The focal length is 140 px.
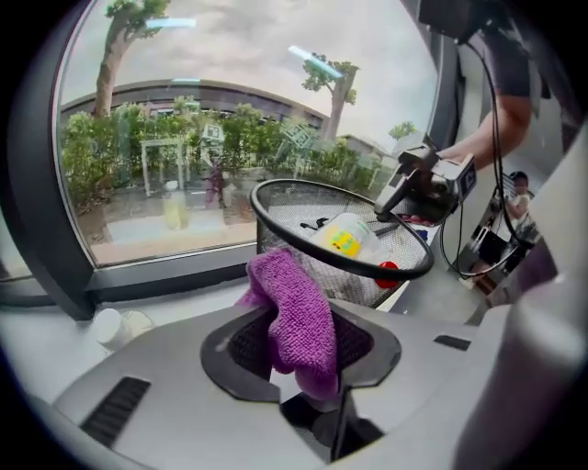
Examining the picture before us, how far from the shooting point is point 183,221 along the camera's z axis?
0.299m

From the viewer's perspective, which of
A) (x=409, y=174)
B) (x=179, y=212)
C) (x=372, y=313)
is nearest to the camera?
(x=372, y=313)

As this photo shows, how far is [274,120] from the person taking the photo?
11.30 inches

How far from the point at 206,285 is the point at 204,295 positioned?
0.073 ft

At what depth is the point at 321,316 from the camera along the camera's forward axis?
7.8cm

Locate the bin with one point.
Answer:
[280, 238]

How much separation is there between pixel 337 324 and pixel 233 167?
0.368m

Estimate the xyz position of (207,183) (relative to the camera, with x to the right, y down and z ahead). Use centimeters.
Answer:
(-21.7, -12.6, 29.4)

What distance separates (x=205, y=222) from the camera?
1.091 feet

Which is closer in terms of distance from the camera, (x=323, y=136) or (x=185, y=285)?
(x=185, y=285)

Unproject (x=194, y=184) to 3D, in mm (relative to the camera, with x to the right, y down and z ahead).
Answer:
(-243, -119, 279)

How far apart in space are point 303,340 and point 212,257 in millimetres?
304

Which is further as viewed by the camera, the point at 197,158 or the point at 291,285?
the point at 197,158

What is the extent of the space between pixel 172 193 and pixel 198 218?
0.300 ft

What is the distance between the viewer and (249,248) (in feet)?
1.179

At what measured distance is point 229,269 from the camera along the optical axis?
11.57 inches

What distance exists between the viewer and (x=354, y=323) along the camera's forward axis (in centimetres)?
6.7

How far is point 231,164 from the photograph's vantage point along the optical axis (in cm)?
30.1
